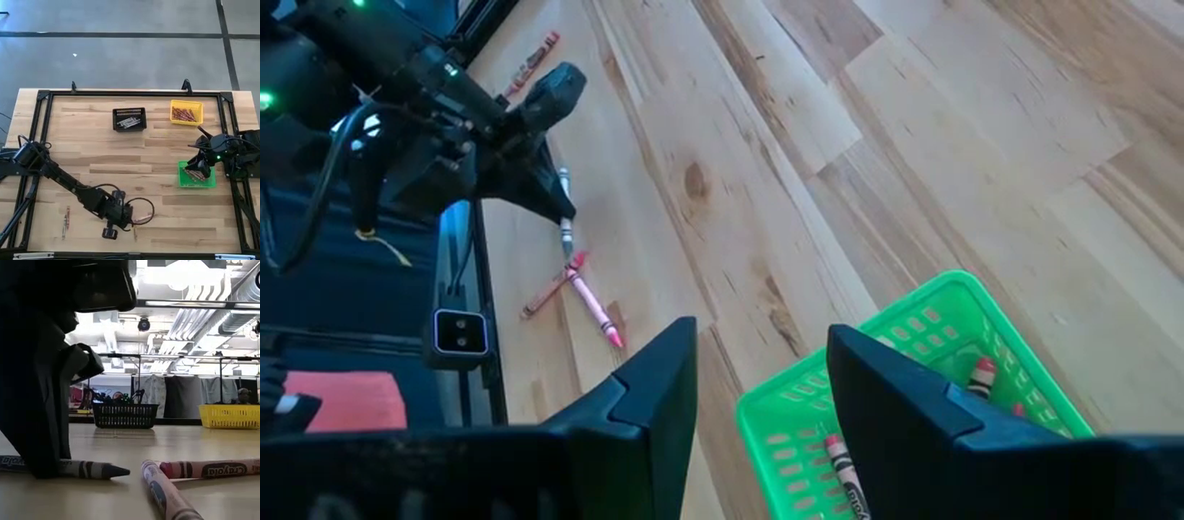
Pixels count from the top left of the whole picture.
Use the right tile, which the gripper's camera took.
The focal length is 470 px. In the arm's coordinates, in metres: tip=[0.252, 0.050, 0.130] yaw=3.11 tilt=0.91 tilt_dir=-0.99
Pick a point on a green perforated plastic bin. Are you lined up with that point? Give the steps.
Green perforated plastic bin: pixel (953, 360)
Where the gripper would land if lowered vertically: (936, 385)
Gap right in the picture ~ 0.010 m
Gap up in the picture ~ 0.010 m
Picture right, in the arm's axes = (cos(yaw), sin(yaw)) = (cos(3.11), sin(3.11)) = (-1.000, 0.032)
Picture up, in the arm's axes = (-sin(yaw), cos(yaw)) = (-0.032, -1.000)
Move = gap right * picture right + gap up * picture up = 0.010 * (-1.000, 0.032) + 0.010 * (-0.032, -1.000) = (-0.010, -0.010) m
Target = tip + move = (0.252, 0.050) + (-0.010, -0.010) = (0.242, 0.040) m
Distance to move = sqrt((-0.010)**2 + (-0.010)**2) = 0.014 m
Lined up (within 0.02 m)? 0.014 < 0.02, so yes
